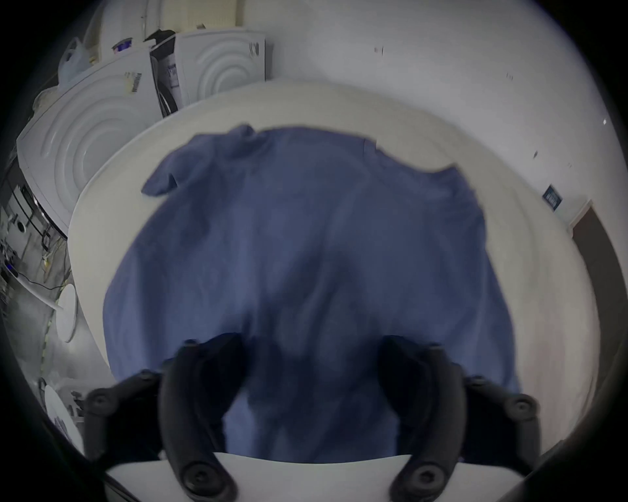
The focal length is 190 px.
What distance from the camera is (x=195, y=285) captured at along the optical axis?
0.118m

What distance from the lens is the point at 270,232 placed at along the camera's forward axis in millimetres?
144

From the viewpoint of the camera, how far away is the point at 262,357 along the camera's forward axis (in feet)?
0.338

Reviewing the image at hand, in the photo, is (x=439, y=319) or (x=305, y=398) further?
(x=439, y=319)

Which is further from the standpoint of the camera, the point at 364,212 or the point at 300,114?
the point at 300,114

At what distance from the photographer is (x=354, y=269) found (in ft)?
0.444

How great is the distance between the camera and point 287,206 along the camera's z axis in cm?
16.1

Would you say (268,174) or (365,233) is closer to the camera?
(365,233)

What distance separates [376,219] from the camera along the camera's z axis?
0.165 m

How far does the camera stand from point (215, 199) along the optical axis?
0.157 m

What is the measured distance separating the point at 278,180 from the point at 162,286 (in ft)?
0.480

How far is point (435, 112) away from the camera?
621mm

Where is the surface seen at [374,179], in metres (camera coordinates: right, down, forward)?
(0.070, -0.085, 0.199)

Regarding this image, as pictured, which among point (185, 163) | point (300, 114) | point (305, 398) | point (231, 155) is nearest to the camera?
point (305, 398)

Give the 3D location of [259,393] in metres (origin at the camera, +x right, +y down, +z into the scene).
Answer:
(-0.034, 0.089, 0.091)

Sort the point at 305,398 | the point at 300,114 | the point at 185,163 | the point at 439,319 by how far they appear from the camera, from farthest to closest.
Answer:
the point at 300,114 > the point at 185,163 > the point at 439,319 > the point at 305,398

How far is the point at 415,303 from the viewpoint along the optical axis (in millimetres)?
125

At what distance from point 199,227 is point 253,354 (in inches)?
4.39

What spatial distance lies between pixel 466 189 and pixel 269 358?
32.7cm

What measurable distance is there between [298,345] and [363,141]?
288 millimetres

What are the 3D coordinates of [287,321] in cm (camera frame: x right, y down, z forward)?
(-1.7, 4.4, 11.2)

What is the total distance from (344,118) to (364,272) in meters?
0.332
